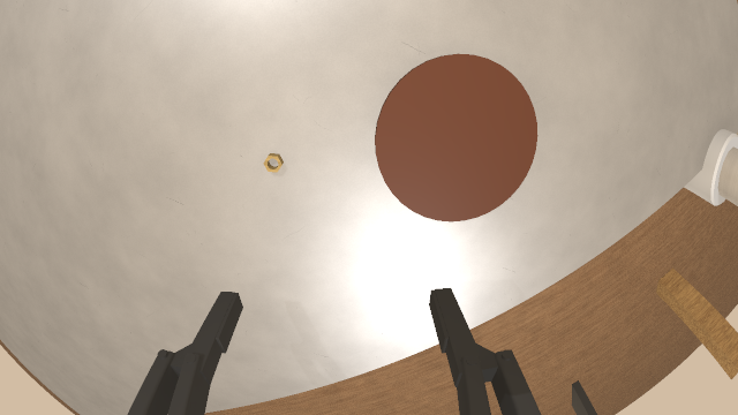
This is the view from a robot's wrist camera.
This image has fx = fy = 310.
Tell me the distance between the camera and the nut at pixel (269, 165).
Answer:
About 6.7 inches
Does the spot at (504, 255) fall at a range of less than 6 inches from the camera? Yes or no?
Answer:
No
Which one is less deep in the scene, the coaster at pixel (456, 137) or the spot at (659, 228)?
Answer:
The coaster at pixel (456, 137)
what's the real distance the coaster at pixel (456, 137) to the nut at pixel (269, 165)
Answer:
About 4.3 inches
